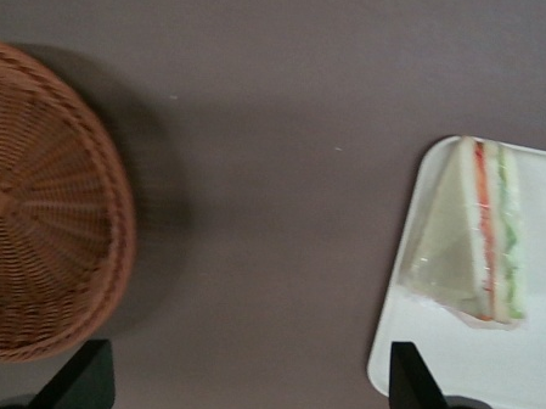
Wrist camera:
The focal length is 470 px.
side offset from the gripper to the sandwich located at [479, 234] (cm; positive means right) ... 15.5
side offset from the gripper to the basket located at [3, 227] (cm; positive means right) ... -25.6
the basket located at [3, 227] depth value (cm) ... 44.0
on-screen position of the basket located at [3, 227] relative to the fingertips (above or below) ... above
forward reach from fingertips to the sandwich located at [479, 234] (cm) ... 18.9
